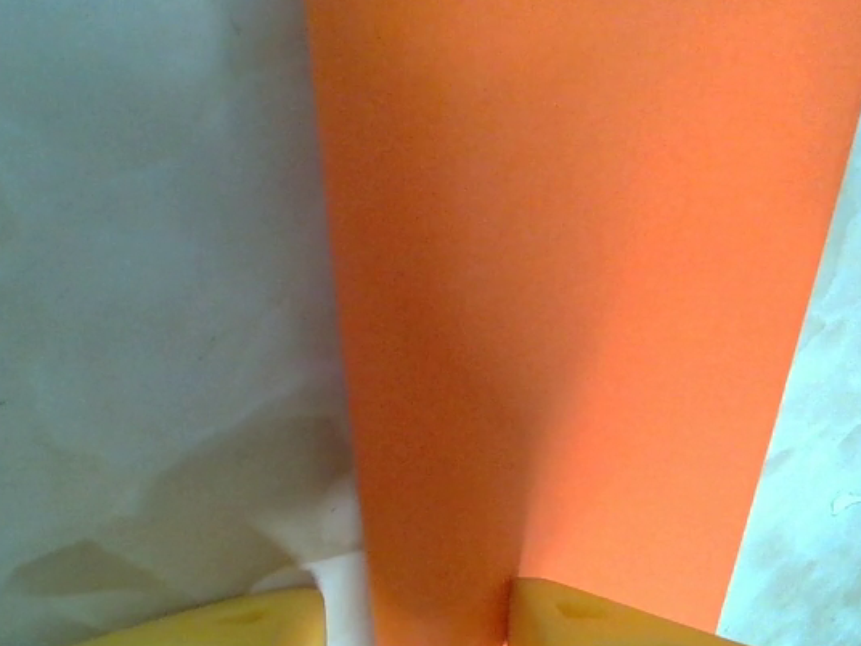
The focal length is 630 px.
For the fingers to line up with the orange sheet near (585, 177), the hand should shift two centimetres right.
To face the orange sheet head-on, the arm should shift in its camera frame up.
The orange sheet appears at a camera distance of eight centimetres.
